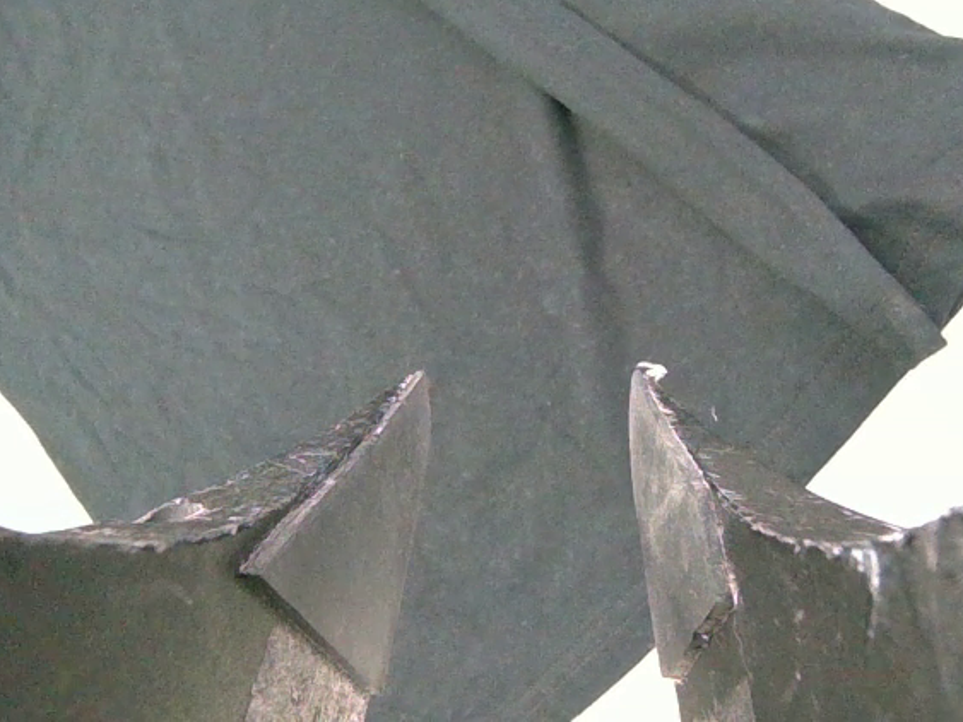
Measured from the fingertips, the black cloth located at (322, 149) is 8.1 in away.
